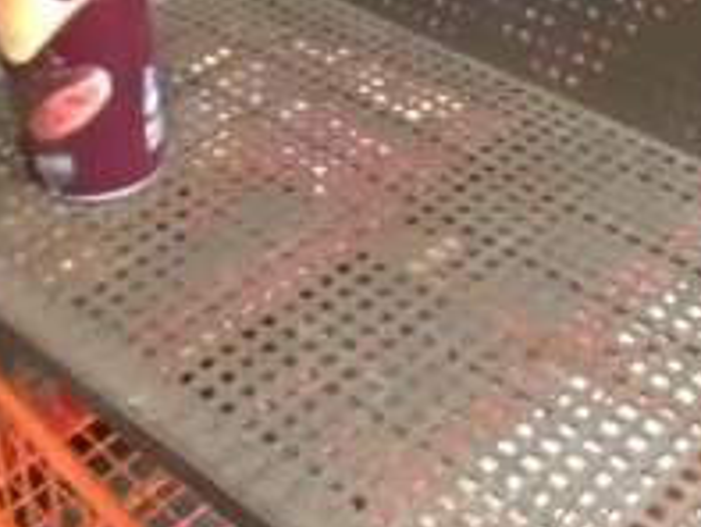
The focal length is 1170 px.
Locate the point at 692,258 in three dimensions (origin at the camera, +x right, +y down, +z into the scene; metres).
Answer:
(0.146, -0.001, 0.511)

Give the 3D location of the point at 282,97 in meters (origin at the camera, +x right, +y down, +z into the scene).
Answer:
(-0.034, -0.080, 0.589)

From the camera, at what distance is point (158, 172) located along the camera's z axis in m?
0.545

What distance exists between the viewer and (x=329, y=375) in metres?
0.454

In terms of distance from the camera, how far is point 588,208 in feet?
1.749

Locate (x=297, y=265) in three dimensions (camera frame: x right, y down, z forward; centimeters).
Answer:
(-2.3, 0.2, 50.1)

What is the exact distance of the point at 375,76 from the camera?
0.604 metres

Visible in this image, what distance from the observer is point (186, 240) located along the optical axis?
0.510 m

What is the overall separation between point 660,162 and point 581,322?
11.7 centimetres

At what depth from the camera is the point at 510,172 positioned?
0.551m

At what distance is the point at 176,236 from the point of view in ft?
1.685

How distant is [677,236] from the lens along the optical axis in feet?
1.708

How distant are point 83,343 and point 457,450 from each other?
5.89 inches

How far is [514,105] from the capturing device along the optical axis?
589 mm
